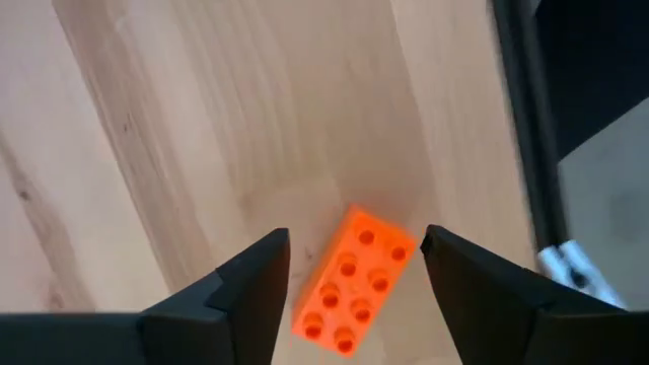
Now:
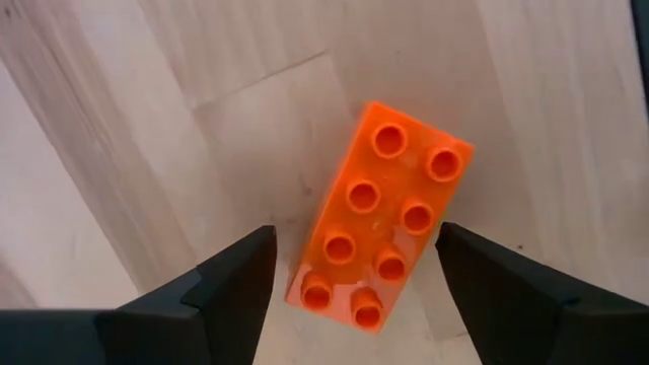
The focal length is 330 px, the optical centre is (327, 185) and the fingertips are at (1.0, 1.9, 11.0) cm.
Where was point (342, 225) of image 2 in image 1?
[334, 286]
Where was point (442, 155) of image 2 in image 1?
[397, 248]
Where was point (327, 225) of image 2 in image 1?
[324, 285]
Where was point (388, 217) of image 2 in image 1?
[363, 283]
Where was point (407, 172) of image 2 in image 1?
[376, 256]
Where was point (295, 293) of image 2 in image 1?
[299, 326]
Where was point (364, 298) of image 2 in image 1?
[344, 334]
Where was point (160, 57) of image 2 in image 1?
[222, 164]
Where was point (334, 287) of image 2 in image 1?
[327, 325]
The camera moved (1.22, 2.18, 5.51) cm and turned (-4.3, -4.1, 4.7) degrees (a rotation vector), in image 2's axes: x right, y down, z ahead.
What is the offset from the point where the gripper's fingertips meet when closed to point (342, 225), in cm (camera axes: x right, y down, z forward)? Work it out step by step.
In image 1: (334, 286)
Lens distortion: small
Without the rotation = (334, 286) rotated by (4.3, 4.1, -4.7) degrees = (364, 258)
Disparity in y = 258 - 225 = 33 px
Pixels from centre = 258 - 185 = 73 px
Depth = (focal length * move down - pixels from centre * move ahead) / disparity = (330 * 2.18 - 73 * 5.51) / 33 = (719.4 - 402.23) / 33 = 317.17 / 33 = 9.6 cm
Right of the camera = (x - centre x) * depth / focal length = (342 - 327) * 9.6 / 330 = 0.4 cm
Down from the camera = (y - centre y) * depth / focal length = (225 - 185) * 9.6 / 330 = 1.2 cm
Offset = (right, down, depth) - fingertips = (0.4, 1.2, 9.6) - (1.0, 1.9, 11.0) = (-0.6, -0.7, -1.4) cm
Between the fingers? maybe
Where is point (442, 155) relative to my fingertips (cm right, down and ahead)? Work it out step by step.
In image 1: (397, 248)
Lens distortion: small
Without the rotation = (397, 248) rotated by (4.3, 4.1, -4.7) degrees = (425, 217)
Disparity in y = 217 - 155 = 62 px
Pixels from centre = 217 - 185 = 32 px
Depth = (focal length * move down - pixels from centre * move ahead) / disparity = (330 * 2.18 - 32 * 5.51) / 62 = (719.4 - 176.32) / 62 = 543.08 / 62 = 8.8 cm
Right of the camera = (x - centre x) * depth / focal length = (442 - 327) * 8.8 / 330 = 3.1 cm
Down from the camera = (y - centre y) * depth / focal length = (155 - 185) * 8.8 / 330 = -0.8 cm
Offset = (right, down, depth) - fingertips = (3.1, -0.8, 8.8) - (1.0, 1.9, 11.0) = (2.1, -2.7, -2.2) cm
Between the fingers? no
